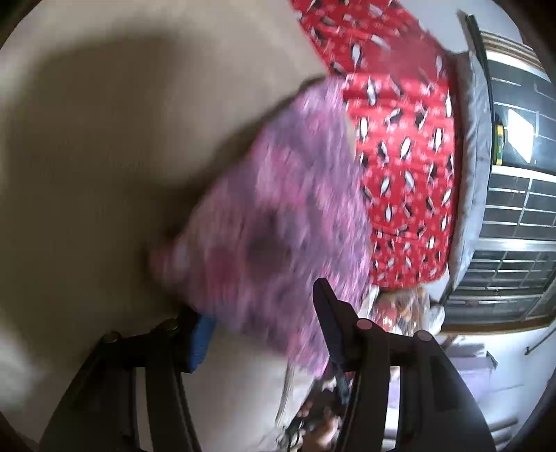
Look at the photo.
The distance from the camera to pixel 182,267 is 0.082 m.
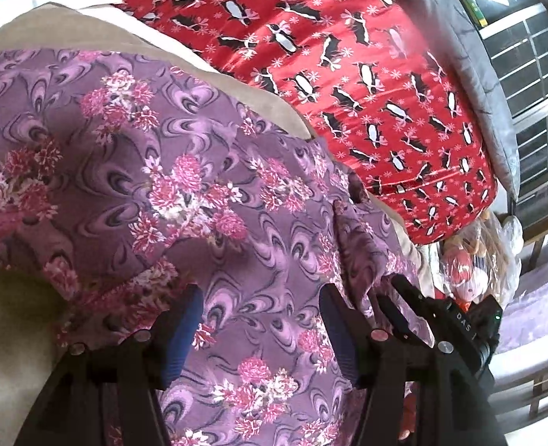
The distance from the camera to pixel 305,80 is 0.308 m.
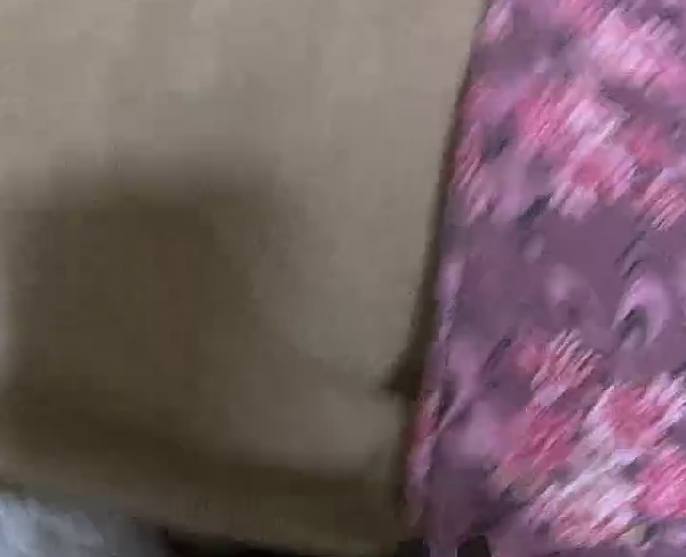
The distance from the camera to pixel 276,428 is 0.150 m.
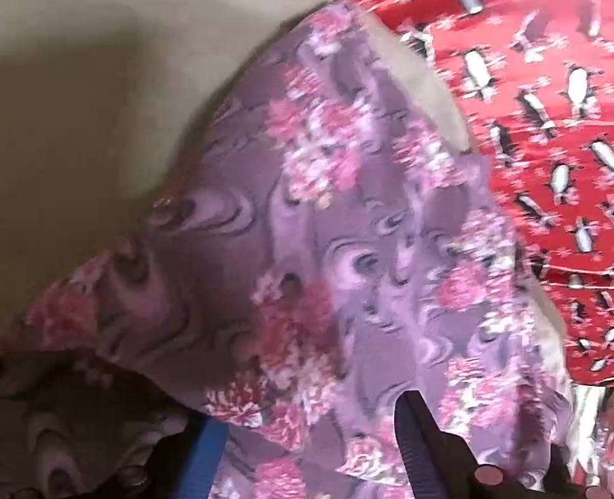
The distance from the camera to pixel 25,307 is 0.085 m.
